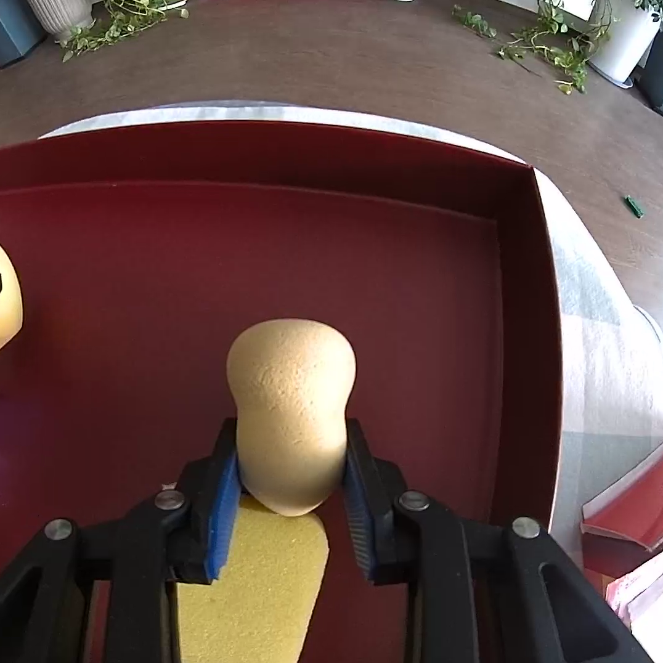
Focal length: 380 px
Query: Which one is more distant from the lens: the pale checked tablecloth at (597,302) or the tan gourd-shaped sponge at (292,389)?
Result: the pale checked tablecloth
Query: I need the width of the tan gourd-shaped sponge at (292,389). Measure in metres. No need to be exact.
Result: 0.03 meters
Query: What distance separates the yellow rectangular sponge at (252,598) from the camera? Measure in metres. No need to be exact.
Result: 0.09 meters
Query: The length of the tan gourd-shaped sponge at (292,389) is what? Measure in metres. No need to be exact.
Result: 0.06 meters
